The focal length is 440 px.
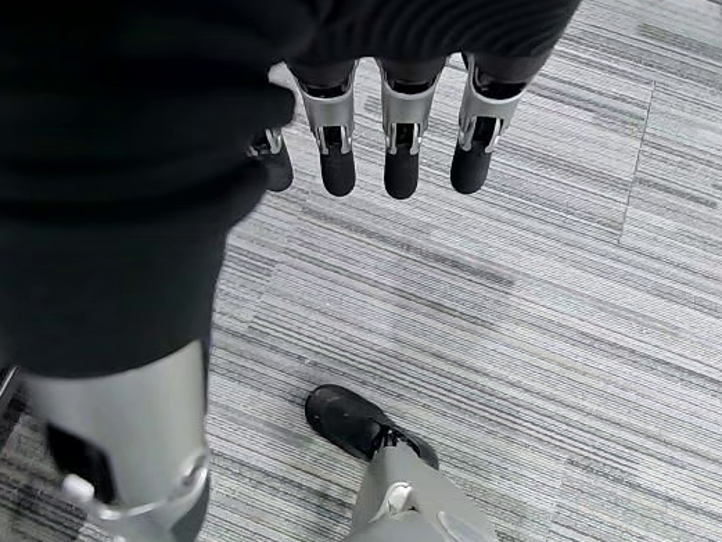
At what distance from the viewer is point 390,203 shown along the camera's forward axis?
640 millimetres

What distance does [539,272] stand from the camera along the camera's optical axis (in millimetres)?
615

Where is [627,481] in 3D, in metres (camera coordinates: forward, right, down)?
(0.544, 0.333, 0.264)

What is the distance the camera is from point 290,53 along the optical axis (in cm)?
6.1

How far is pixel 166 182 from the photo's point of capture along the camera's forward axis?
0.05 metres

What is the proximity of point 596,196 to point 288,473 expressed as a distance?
577 mm

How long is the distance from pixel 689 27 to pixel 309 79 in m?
0.91

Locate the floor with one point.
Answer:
(664, 284)

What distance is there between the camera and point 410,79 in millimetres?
134

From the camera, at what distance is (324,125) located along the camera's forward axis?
0.509ft

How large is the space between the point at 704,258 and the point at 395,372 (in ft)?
1.55

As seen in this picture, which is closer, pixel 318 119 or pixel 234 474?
pixel 318 119

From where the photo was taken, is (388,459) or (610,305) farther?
(610,305)

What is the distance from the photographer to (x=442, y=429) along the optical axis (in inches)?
21.91

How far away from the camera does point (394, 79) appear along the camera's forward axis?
0.452 feet

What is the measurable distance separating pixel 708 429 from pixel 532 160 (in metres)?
0.43

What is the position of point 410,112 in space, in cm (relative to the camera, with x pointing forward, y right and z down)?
(15.6, 1.7, -5.6)
